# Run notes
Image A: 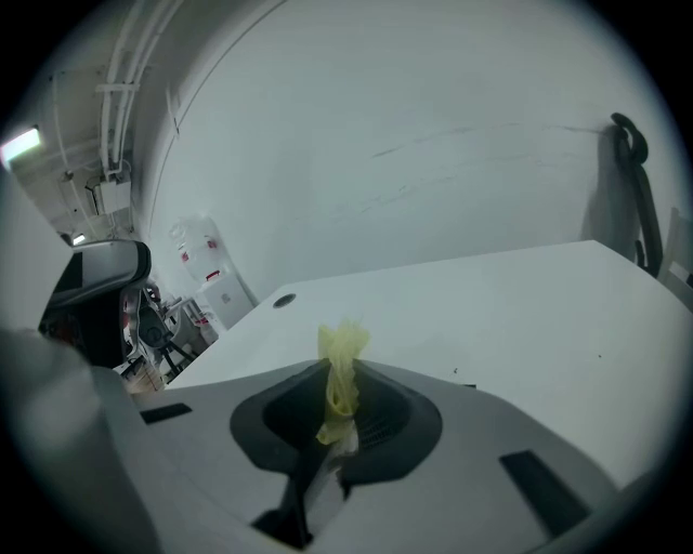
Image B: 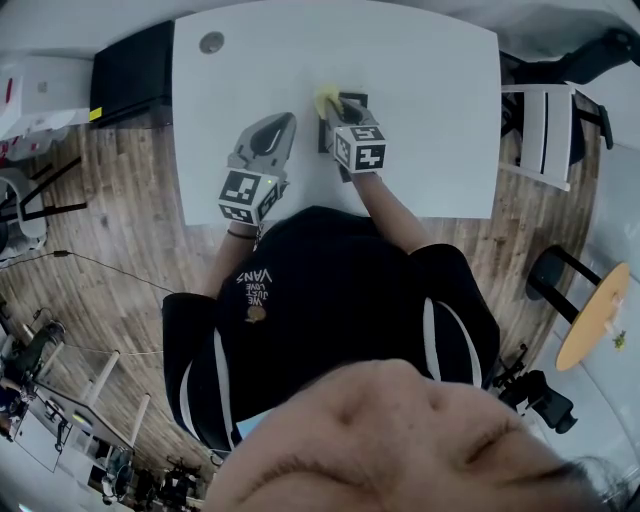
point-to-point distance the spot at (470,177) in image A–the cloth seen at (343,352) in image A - 24 inches
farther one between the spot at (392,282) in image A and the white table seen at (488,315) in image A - the spot at (392,282) in image A
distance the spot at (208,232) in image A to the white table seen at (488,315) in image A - 57 inches
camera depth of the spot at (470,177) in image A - 15 inches
